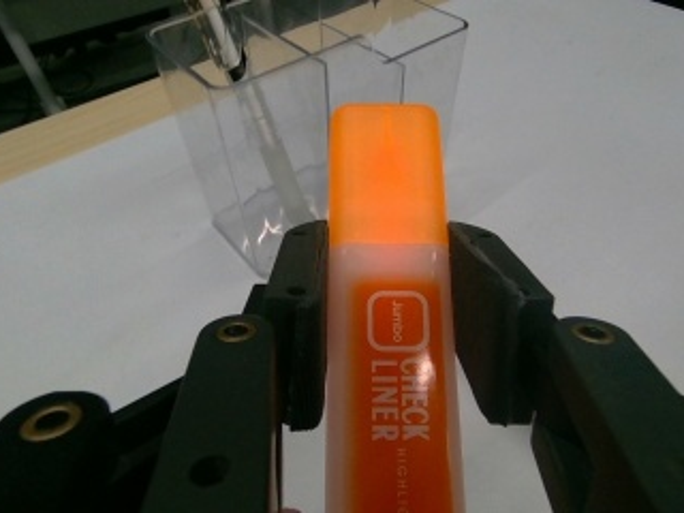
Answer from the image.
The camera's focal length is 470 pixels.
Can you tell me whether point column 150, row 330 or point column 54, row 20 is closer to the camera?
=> Looks like point column 150, row 330.
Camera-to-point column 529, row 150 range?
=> Looks like 28.9cm.
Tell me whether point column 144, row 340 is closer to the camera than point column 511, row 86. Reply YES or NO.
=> YES
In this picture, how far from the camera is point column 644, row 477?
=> Roughly 4.6cm.
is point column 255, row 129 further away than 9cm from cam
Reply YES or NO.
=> YES
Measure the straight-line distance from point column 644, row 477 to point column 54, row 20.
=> roughly 171.4cm
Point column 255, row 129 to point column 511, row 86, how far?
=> About 24.7cm, straight-line.
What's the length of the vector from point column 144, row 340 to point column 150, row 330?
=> 0.6cm or so.
